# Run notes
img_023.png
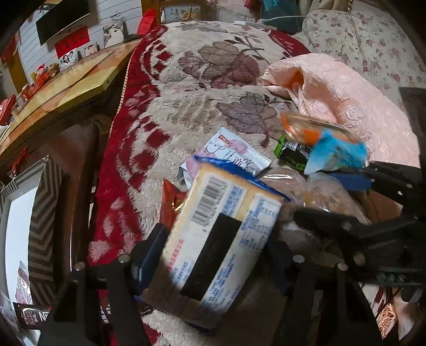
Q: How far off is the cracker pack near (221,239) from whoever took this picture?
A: 8.9 cm
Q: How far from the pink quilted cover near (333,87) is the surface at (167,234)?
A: 27.5 cm
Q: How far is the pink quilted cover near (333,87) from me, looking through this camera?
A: 15.7 cm
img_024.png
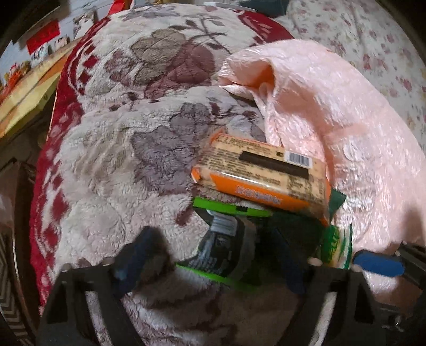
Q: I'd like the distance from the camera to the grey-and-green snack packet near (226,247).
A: 9.2 cm
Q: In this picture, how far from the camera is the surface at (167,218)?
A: 12.2 cm
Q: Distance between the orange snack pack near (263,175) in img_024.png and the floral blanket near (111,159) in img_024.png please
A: 13.8 cm
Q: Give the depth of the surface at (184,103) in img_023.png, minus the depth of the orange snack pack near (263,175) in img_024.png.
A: 11.3 cm
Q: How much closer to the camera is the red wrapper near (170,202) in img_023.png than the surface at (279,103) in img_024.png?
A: 2.8 cm
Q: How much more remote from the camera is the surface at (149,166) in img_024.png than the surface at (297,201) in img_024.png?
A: 3.7 cm
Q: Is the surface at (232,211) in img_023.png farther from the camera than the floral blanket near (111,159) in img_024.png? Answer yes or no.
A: no
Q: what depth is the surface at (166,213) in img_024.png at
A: 12.3 cm
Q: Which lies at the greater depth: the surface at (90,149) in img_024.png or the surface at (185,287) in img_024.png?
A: the surface at (90,149) in img_024.png
